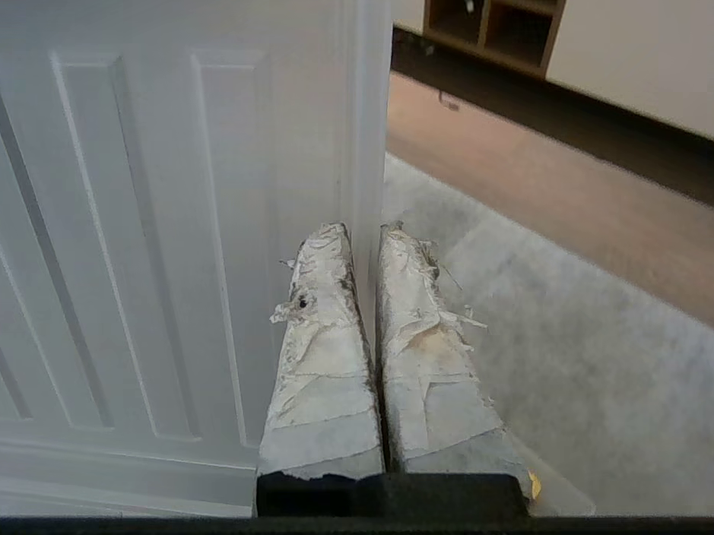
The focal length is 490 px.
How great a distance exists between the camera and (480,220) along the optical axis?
1.05m

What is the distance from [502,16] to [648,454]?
1044 mm

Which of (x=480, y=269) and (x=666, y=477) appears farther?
(x=480, y=269)

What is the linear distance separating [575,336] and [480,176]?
44.5cm

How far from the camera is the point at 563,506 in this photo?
63.7cm

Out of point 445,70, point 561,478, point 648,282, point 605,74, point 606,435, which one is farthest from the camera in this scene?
point 445,70

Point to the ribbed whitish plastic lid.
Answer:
(82, 223)

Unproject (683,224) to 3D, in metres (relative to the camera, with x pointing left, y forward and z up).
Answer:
(-0.662, 1.043, 0.087)

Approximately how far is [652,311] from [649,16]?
0.58 meters

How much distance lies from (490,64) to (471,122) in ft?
0.96

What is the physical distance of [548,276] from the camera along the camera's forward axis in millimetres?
952

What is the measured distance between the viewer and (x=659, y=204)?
3.547ft

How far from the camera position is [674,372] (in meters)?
0.82

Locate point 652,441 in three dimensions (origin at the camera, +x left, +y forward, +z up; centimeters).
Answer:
(-43.4, 75.1, -25.8)

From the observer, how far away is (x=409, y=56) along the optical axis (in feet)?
4.99

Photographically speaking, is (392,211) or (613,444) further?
(392,211)

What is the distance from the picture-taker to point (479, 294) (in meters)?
0.93

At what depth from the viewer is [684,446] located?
29.44 inches
